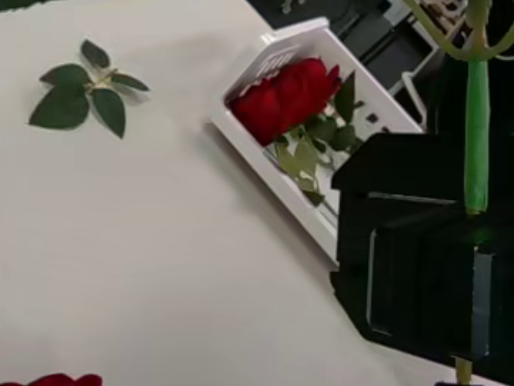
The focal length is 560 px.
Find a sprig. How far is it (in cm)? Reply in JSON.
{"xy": [73, 92], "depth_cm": 54.3}
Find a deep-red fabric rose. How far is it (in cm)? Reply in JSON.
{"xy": [266, 112], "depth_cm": 64.0}
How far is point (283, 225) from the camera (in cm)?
63.3
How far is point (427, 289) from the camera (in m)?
0.11
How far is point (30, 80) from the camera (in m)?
0.53
